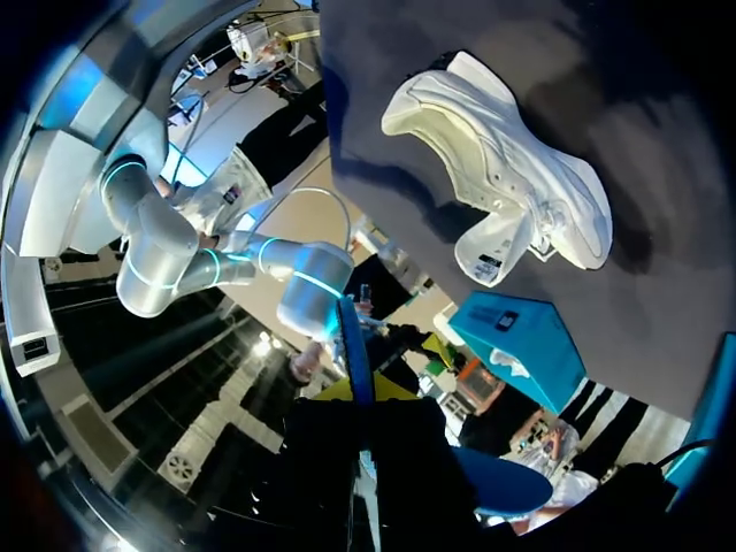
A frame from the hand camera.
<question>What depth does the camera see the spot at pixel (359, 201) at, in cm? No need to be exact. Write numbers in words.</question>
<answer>ninety-one centimetres</answer>
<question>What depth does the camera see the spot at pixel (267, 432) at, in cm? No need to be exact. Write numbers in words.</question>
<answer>four hundred forty-six centimetres</answer>
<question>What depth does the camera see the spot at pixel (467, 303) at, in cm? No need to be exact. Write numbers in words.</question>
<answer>seventy-three centimetres</answer>
